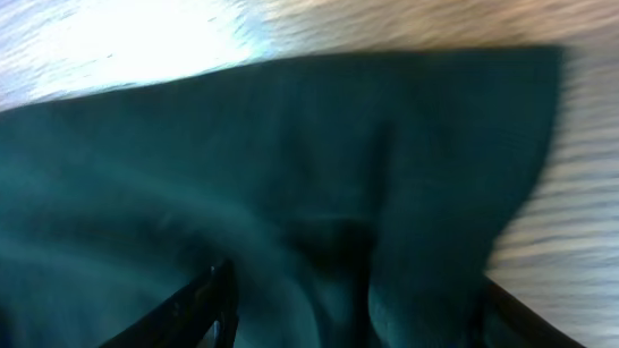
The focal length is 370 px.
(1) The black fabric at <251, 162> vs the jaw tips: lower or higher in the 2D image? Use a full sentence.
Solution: The black fabric at <251, 162> is higher in the 2D image.
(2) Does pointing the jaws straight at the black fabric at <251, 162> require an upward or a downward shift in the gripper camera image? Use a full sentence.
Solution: Seen from the hand camera, aiming at the black fabric at <251, 162> calls for a shift up.
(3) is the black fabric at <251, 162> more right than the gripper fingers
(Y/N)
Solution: N
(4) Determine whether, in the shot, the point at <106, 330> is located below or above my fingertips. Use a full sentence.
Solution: The point at <106, 330> appears below the fingertips in the shot.
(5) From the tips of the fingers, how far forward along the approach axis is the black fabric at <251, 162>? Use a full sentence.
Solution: Along the tool axis, the black fabric at <251, 162> sits beyond the tool tip by 0.022 metres.
